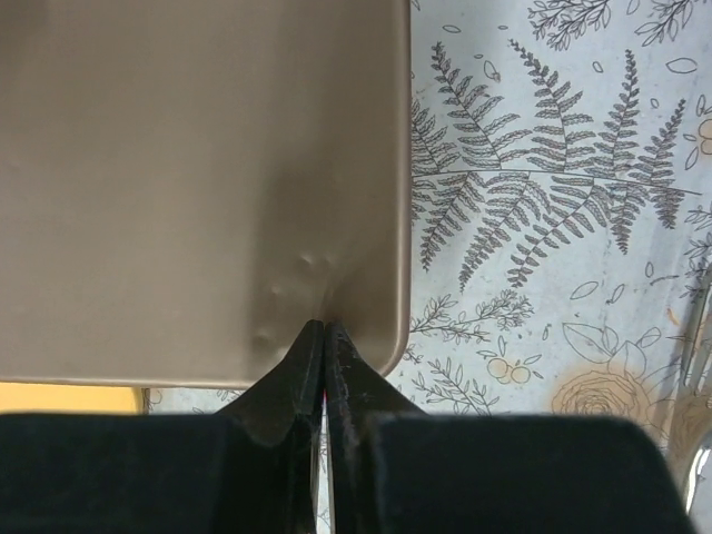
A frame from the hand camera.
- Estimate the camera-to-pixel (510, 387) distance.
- approx. 22.2cm
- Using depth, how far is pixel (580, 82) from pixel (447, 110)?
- approx. 5.1cm
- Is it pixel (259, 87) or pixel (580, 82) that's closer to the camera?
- pixel (259, 87)
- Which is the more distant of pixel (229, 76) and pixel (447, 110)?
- pixel (447, 110)
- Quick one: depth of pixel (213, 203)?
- approx. 14.6cm
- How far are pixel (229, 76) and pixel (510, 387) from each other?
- approx. 17.5cm
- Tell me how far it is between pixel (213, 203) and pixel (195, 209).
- approx. 0.6cm
